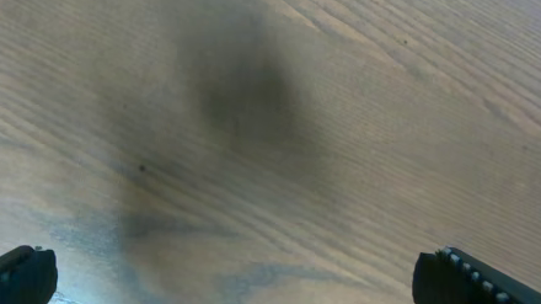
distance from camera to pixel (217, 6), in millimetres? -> It's roughly 310 millimetres from the lens.
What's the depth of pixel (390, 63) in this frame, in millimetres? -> Close to 349 millimetres.
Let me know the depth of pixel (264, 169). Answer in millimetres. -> That's 291 millimetres.
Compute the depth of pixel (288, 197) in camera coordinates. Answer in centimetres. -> I'd estimate 29.1 centimetres.
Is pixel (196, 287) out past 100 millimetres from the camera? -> yes
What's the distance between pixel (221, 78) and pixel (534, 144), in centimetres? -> Roughly 29.0 centimetres.
